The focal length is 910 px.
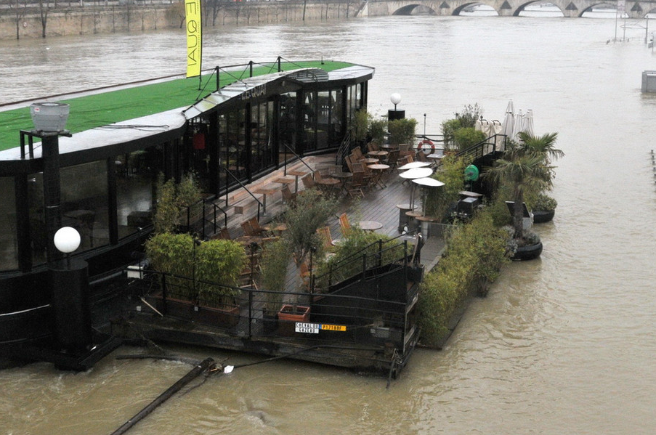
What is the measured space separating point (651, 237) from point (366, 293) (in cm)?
988

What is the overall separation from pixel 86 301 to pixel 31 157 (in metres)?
1.93

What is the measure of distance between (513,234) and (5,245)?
388 inches

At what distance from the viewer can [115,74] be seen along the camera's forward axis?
52449 mm

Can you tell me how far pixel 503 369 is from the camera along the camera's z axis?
42.3 ft

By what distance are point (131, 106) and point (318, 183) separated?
15.0 feet

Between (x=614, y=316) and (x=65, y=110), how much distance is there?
9.31 metres

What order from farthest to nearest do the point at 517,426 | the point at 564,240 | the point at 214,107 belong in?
1. the point at 564,240
2. the point at 214,107
3. the point at 517,426

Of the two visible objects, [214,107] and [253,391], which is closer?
[253,391]

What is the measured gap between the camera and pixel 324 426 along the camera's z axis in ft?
36.0

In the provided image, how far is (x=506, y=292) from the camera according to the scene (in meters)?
15.9

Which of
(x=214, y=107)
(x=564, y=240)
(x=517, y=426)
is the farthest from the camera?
(x=564, y=240)

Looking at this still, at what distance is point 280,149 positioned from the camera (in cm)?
1933

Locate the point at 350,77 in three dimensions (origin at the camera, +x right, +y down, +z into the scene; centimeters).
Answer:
(54, -338, 2173)

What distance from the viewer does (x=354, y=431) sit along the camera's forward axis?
1089 centimetres

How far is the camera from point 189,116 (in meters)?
14.3

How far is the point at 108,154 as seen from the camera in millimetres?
12266

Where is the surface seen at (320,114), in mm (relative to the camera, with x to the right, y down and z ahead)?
(-170, -2404, 21056)

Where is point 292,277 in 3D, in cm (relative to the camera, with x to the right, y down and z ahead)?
(-53, 89, 1359)

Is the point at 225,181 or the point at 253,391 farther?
the point at 225,181

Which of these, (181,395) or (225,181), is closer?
(181,395)

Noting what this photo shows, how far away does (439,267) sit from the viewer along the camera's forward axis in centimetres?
1435

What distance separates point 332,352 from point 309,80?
940 cm
